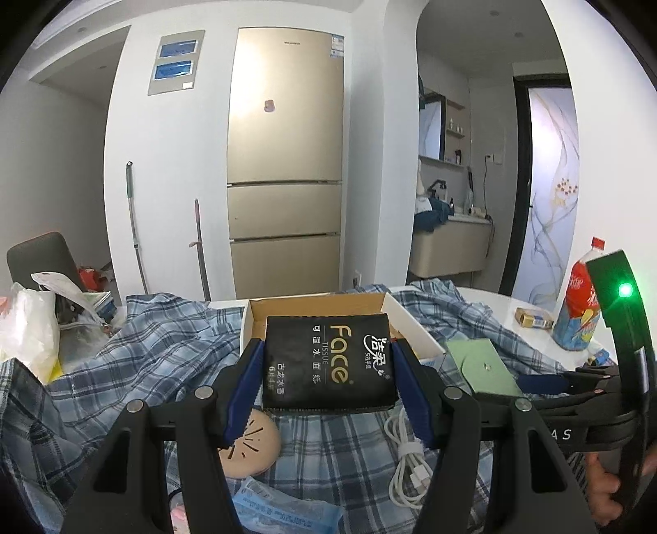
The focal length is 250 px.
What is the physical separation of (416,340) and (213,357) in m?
0.286

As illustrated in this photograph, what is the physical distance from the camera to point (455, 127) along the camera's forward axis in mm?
1710

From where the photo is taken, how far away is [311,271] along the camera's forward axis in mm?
1242

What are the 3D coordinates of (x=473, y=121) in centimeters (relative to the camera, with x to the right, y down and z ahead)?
(134.9, -145.4, 173.3)

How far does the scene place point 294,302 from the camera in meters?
0.409

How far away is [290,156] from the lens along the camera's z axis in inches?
39.92

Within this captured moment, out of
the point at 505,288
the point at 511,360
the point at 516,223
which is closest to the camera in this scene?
the point at 511,360

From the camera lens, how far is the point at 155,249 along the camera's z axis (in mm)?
1378

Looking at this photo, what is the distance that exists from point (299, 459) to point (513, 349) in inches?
12.74

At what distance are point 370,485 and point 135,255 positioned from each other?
1.806 meters

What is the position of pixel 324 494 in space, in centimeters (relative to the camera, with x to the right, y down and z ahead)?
(-0.3, 18.0, 15.1)

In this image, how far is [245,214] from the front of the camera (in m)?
1.047

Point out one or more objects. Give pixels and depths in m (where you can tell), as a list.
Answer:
- white cable (405,460)
- counter (485,298)
- black tissue pack (327,362): 0.114 m
- blue packet (288,512)

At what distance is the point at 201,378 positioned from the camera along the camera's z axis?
0.266 metres

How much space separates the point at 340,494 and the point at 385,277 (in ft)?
4.628

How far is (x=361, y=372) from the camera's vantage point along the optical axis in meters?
0.110

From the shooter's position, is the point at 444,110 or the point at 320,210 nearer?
the point at 320,210

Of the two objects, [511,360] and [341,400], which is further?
[511,360]
